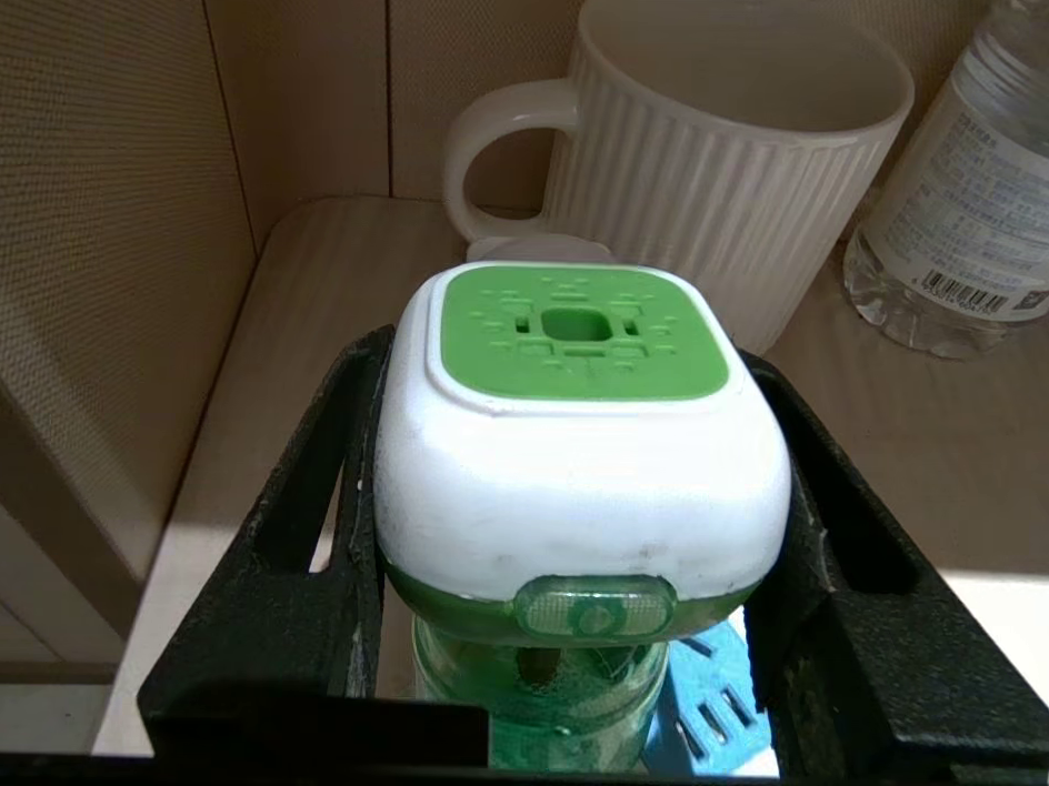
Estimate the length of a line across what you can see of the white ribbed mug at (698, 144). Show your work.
True span ≈ 9.7 cm
Endpoints: (540, 81), (855, 206)
Span in pixels = √((855 - 540)² + (206 - 81)²) = 339 px
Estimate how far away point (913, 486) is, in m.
0.235
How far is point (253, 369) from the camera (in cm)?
24.7
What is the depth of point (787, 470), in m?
0.082
